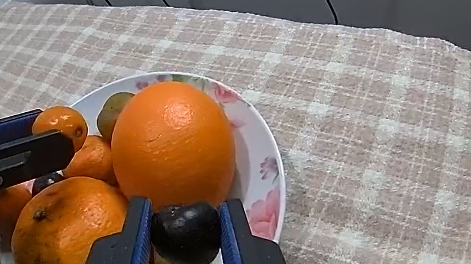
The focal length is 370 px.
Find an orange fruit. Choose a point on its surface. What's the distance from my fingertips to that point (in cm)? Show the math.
Where the fingertips would meet: at (185, 217), depth ~ 12.9 cm
Orange fruit: at (173, 142), depth ~ 16.3 cm
Forward = object depth - fingertip depth = 16.3 - 12.9 = 3.4 cm
Right of the fingertips ~ -0.5 cm
Down from the fingertips ~ -2.5 cm
Distance = sqrt(forward**2 + right**2 + down**2) = sqrt(3.4**2 + (-0.5)**2 + (-2.5)**2) = 4.2 cm
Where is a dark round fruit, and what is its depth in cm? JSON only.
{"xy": [186, 232], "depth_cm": 11.9}
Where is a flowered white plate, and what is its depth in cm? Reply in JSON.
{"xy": [259, 171], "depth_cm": 18.5}
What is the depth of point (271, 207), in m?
0.168
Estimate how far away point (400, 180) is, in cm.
18.0
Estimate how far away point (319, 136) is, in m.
0.215
